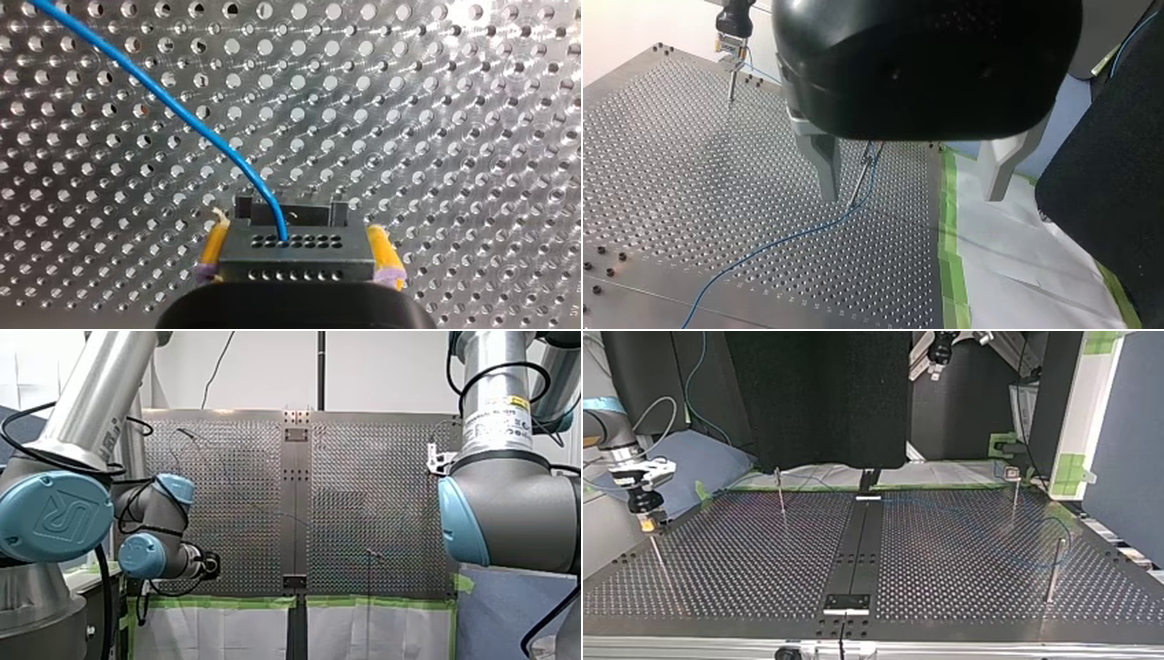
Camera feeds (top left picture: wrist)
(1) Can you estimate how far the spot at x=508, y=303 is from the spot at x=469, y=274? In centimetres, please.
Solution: Straight line: 4.0 cm.
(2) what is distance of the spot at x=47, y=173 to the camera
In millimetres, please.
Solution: Roughly 281 mm.
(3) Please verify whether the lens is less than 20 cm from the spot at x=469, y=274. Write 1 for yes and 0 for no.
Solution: 0
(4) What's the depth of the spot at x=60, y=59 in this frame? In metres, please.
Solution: 0.257 m, roughly.
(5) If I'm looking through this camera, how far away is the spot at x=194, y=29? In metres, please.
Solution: That's 0.248 m.
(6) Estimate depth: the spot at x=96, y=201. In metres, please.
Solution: I'd say 0.286 m.
